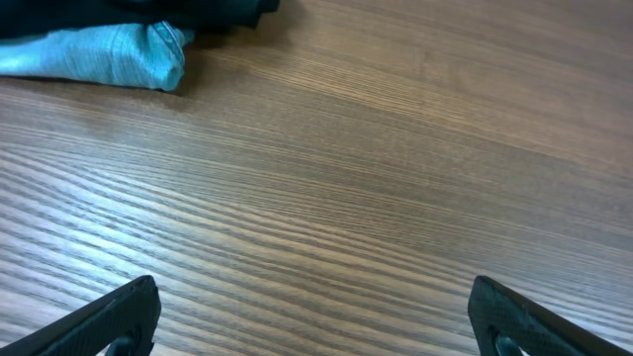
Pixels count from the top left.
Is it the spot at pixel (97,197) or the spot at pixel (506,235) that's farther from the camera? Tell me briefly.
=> The more distant is the spot at pixel (506,235).
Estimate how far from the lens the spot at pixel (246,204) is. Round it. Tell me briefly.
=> The spot at pixel (246,204) sits about 0.21m away.
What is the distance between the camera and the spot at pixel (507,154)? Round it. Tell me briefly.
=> The depth is 0.28m.
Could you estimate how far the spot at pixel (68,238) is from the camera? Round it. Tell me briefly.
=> That's 0.18m.
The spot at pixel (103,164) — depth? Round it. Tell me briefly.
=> That's 0.20m.
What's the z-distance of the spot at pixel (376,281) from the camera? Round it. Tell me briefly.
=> Its depth is about 0.20m.
